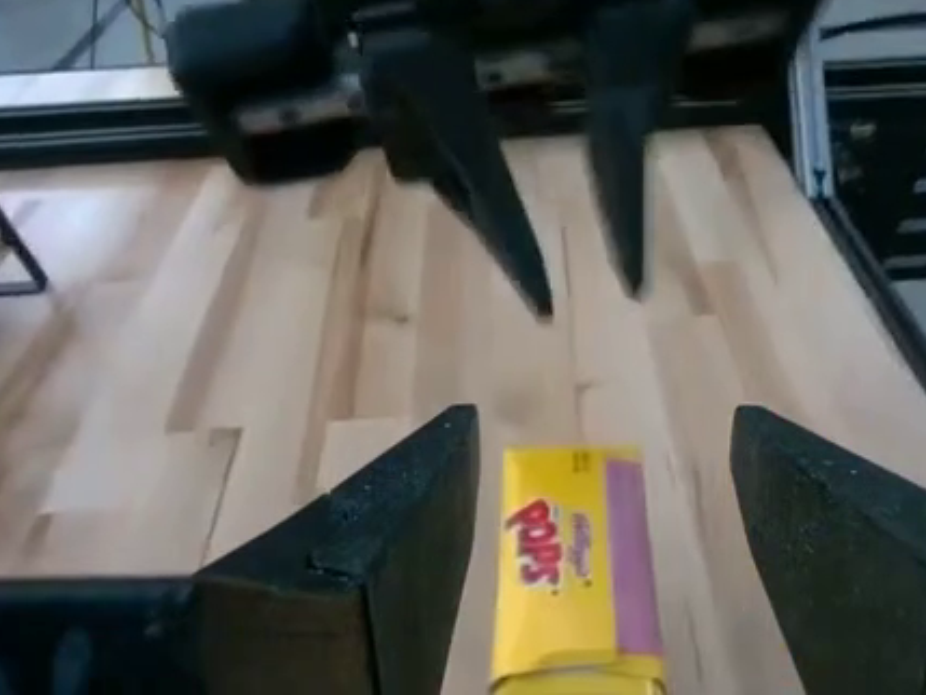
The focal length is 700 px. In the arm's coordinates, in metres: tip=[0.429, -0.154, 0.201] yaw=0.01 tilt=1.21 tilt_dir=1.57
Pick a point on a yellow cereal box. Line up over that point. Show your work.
Yellow cereal box: at (577, 637)
Spot straight below the gripper: (586, 654)
Gap right in the picture ≈ -0.002 m
Gap up in the picture ≈ 0.003 m
Picture right, in the arm's axes = (cos(yaw), sin(yaw)) = (cos(0.01), sin(0.01)) = (1.000, 0.010)
Picture up, in the arm's axes = (-sin(yaw), cos(yaw)) = (-0.010, 1.000)
Move = gap right · picture right + gap up · picture up = -0.002 · (1.000, 0.010) + 0.003 · (-0.010, 1.000) = (-0.002, 0.003) m
Goal = tip + move = (0.429, -0.154) + (-0.002, 0.003) = (0.427, -0.151) m
Length of the move = √((-0.002)² + 0.003²) = 0.004 m
Lined up already (within 0.02 m)? 0.004 < 0.02, so yes
